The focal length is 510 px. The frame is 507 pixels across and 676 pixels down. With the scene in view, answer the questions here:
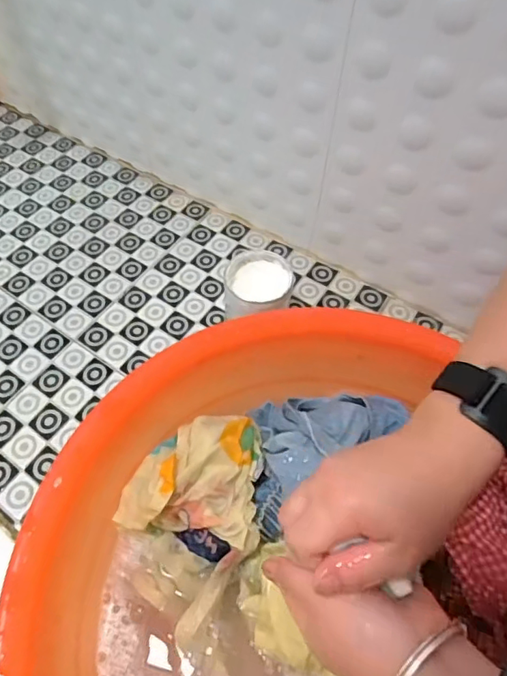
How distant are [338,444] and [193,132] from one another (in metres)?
0.442

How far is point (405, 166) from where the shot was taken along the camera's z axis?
52.2cm

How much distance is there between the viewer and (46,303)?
66.0 cm

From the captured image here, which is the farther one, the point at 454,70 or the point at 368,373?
the point at 368,373

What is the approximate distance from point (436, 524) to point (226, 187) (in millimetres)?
523

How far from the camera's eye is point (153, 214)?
2.444ft

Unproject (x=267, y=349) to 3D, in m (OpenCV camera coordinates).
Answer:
(0.013, 0.008, 0.498)

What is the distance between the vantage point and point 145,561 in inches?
18.63

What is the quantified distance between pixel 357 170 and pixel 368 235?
8.8 cm

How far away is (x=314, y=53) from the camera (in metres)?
0.484

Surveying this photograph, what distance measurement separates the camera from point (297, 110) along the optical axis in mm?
542

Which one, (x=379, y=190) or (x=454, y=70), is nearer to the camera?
(x=454, y=70)

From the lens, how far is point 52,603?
1.253ft

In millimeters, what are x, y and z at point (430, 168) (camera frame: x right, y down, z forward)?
(177, -173, 507)

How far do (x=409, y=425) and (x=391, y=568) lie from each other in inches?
3.34

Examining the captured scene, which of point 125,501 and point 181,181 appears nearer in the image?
point 125,501

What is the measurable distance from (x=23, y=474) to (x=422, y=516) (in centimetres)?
41.7

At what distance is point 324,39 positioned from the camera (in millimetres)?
468

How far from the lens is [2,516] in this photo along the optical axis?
1.713 feet

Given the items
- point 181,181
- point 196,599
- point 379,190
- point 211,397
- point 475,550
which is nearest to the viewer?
point 475,550

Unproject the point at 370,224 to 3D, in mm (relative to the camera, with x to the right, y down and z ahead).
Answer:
(139, -139, 609)

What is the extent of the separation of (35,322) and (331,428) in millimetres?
402

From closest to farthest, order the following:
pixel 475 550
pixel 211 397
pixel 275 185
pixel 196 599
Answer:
pixel 475 550 → pixel 196 599 → pixel 211 397 → pixel 275 185
